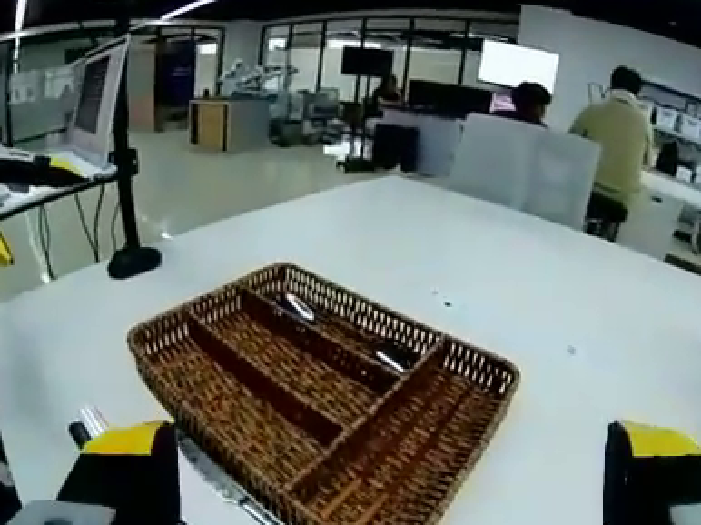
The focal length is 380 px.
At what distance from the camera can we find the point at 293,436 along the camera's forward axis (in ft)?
1.078

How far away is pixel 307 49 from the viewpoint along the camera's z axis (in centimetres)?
532.9

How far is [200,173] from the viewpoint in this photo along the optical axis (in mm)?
3932

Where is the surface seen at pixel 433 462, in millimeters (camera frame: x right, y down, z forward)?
(72, 182, 310)

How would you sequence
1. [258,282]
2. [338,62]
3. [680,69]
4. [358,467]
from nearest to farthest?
[358,467] < [258,282] < [680,69] < [338,62]

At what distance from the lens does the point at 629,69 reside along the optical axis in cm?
164.5

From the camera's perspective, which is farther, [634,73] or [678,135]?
[678,135]

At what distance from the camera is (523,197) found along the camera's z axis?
1.065m

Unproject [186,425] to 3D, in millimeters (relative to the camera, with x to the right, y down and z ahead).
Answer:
(-156, 150, 312)

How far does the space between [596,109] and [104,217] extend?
366.2 cm

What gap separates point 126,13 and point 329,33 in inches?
218.10

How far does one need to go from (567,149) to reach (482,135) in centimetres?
27.6

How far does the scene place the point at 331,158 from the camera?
16.102 feet

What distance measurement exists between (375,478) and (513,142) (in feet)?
3.470

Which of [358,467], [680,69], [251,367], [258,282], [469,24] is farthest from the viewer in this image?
[469,24]

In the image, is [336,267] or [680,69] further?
[680,69]

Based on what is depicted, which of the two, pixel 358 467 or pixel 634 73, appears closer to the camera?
pixel 358 467

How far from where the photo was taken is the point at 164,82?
5.048 metres

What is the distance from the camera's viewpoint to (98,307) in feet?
1.584

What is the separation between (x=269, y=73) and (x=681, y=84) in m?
5.622

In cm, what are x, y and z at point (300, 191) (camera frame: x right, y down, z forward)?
(-47.4, -66.7, 356.6)

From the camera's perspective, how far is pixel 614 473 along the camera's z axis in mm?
71

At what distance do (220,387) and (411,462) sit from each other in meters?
0.209
